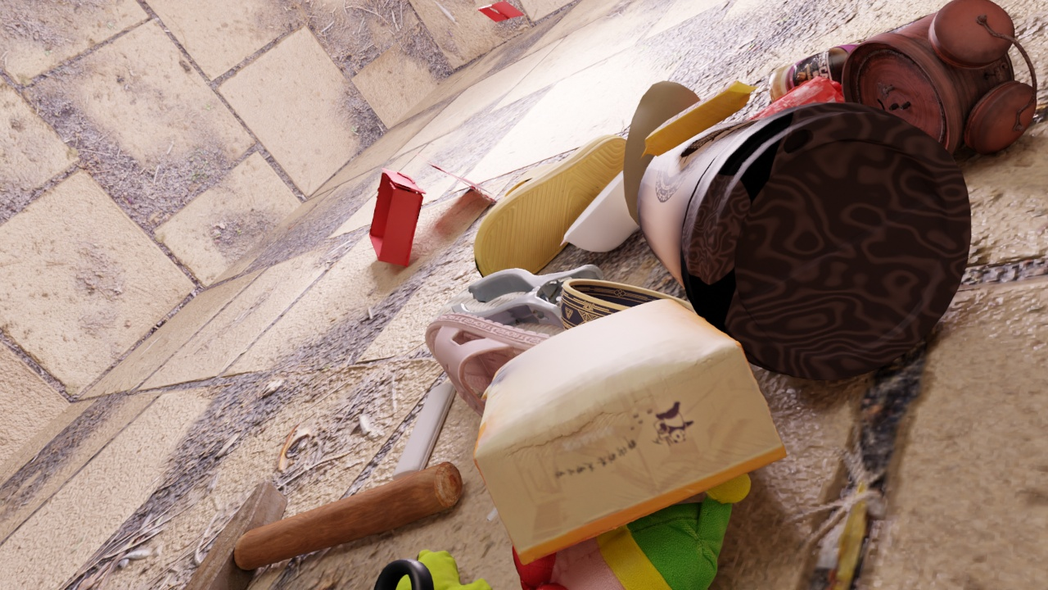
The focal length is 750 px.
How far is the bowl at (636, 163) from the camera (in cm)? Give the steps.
Endpoints: (690, 89), (628, 212)
Real span ≈ 14.3 cm
Span in the image = sqrt((690 - 628)^2 + (212 - 89)^2) = 138 px
Distance = focal length * real span / span in the image = 750 * 14.3 / 138 = 77.7 cm
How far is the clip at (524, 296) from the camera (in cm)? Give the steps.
Endpoints: (445, 311), (602, 275)
Real span ≈ 15.7 cm
Span in the image = sqrt((602 - 445)^2 + (311 - 275)^2) = 161 px
Distance = focal length * real span / span in the image = 750 * 15.7 / 161 = 73.1 cm
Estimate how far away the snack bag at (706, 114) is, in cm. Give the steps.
Endpoints: (643, 151), (755, 87)
Real span ≈ 9.4 cm
Span in the image = sqrt((755 - 643)^2 + (151 - 87)^2) = 129 px
Distance = focal length * real span / span in the image = 750 * 9.4 / 129 = 54.7 cm
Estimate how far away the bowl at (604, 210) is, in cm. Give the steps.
Endpoints: (623, 176), (563, 240)
Real span ≈ 9.7 cm
Span in the image = sqrt((623 - 563)^2 + (240 - 176)^2) = 88 px
Distance = focal length * real span / span in the image = 750 * 9.7 / 88 = 82.7 cm
